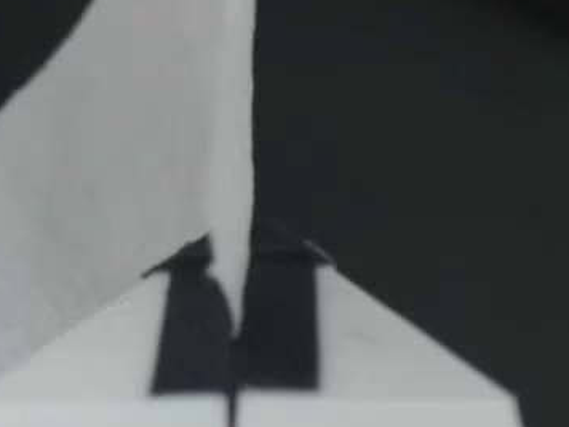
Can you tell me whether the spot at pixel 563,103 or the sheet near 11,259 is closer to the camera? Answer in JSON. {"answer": "sheet near 11,259"}
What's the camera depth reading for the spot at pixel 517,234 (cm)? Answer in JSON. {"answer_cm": 32.9}
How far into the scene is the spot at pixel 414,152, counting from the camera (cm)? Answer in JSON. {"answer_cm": 33.6}
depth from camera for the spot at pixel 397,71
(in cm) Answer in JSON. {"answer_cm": 35.3}
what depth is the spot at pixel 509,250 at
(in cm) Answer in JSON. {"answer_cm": 32.5}
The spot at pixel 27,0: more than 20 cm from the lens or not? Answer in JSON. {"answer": true}
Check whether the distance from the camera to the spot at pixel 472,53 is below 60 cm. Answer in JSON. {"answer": true}
